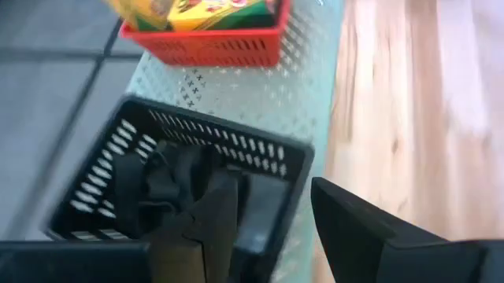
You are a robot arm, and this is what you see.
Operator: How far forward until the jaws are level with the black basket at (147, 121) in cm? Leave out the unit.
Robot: 13.1
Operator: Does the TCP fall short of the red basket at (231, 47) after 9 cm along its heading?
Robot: yes
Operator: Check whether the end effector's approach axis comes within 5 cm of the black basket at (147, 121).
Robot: no
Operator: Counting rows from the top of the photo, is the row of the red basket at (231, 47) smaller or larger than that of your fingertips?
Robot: smaller
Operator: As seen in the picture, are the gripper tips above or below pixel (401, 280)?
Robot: above
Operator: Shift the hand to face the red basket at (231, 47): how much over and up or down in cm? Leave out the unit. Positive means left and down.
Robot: +2.9, -5.9
